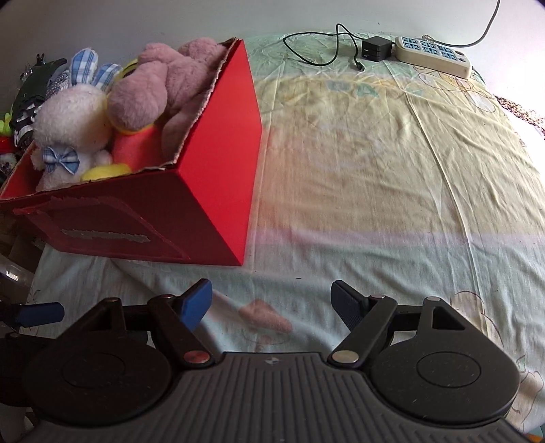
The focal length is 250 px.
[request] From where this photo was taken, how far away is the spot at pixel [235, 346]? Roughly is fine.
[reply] ~0.19 m.
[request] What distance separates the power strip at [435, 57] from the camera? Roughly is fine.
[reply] ~0.34 m.
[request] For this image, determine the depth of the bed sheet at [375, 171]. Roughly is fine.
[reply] ~0.26 m.
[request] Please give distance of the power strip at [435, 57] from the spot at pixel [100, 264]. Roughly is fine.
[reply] ~0.64 m.
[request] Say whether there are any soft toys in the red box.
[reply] yes
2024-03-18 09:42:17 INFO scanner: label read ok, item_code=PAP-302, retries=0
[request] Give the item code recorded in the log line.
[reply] PAP-302
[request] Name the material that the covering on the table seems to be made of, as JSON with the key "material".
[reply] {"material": "fabric"}
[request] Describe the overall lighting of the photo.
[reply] bright and even
